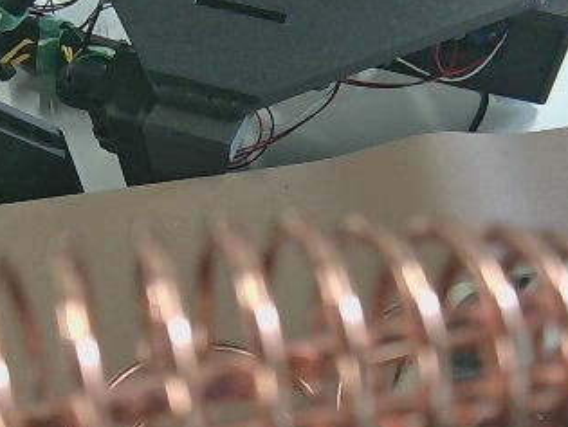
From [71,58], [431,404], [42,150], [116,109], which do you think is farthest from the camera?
[71,58]

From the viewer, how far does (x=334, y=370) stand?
0.069 metres

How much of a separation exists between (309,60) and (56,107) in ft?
0.743

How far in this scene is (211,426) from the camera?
7.2cm

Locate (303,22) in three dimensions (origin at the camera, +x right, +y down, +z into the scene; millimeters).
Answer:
(10, -102, 460)

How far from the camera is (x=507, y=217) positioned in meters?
0.430

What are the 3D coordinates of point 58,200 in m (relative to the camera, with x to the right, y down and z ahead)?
(-0.118, -0.007, 0.432)

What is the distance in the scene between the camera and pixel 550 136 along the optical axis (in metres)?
0.455

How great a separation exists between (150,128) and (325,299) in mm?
380

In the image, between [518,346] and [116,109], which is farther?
[116,109]

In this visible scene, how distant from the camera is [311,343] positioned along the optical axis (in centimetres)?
6.8

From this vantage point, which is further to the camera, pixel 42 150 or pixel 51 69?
pixel 51 69

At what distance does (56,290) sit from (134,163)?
0.375 feet

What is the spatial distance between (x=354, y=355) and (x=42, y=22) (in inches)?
22.05

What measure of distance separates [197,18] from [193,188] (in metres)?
0.098

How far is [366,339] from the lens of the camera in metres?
0.067

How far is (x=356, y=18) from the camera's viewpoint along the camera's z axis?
1.510 ft

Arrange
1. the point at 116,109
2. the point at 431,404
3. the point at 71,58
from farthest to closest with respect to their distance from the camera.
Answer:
1. the point at 71,58
2. the point at 116,109
3. the point at 431,404

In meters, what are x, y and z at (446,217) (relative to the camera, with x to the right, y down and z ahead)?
(0.080, 0.002, 0.428)

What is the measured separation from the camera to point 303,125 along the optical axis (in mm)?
570

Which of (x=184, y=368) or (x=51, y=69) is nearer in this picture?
(x=184, y=368)

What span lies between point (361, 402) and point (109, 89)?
45.1 cm

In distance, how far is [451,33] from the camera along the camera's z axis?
46.0cm
